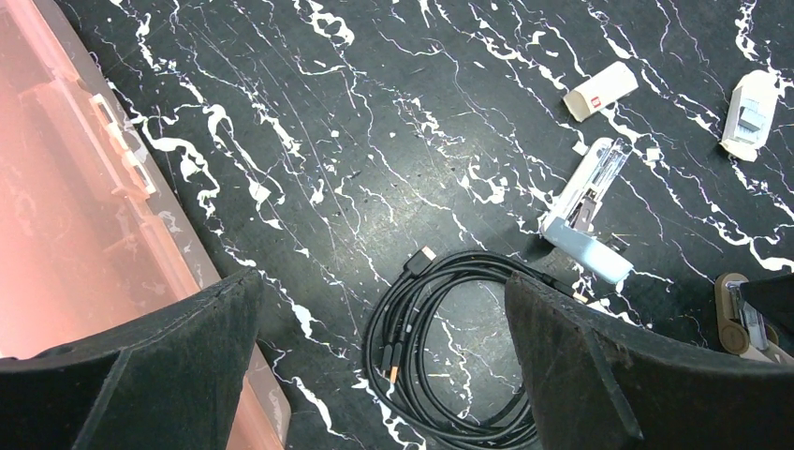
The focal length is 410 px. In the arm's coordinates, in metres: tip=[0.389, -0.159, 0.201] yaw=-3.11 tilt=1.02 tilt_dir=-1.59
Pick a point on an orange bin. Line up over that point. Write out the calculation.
Orange bin: pixel (56, 225)
Spot straight below the gripper: (369, 282)
Error right in the image ≈ -0.170 m
Error up in the image ≈ 0.028 m
Image right, in the arm's axes = (cos(yaw), sin(yaw)) = (cos(-3.11), sin(-3.11)) = (-1.000, -0.032)
Image up, in the arm's axes = (-sin(yaw), cos(yaw)) = (0.032, -1.000)
Move = error right · image right + error up · image up = -0.170 · (-1.000, -0.032) + 0.028 · (0.032, -1.000) = (0.171, -0.023) m
Goal = tip + move = (0.389, -0.159) + (0.171, -0.023) = (0.560, -0.182) m
Distance to move = √(0.171² + (-0.023)²) = 0.173 m
Lined up before the move (within 0.02 m)? 0.173 ≥ 0.02, so no
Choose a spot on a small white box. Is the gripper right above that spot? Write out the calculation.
Small white box: pixel (601, 90)
Spot straight below the gripper: (369, 282)
Error right in the image ≈ 0.194 m
Error up in the image ≈ 0.160 m
Image right, in the arm's axes = (cos(yaw), sin(yaw)) = (cos(-3.11), sin(-3.11)) = (-1.000, -0.032)
Image up, in the arm's axes = (-sin(yaw), cos(yaw)) = (0.032, -1.000)
Move = error right · image right + error up · image up = 0.194 · (-1.000, -0.032) + 0.160 · (0.032, -1.000) = (-0.189, -0.166) m
Goal = tip + move = (0.389, -0.159) + (-0.189, -0.166) = (0.200, -0.325) m
Distance to move = √((-0.189)² + (-0.166)²) = 0.252 m
Lined up (within 0.02 m)? 0.252 ≥ 0.02, so no
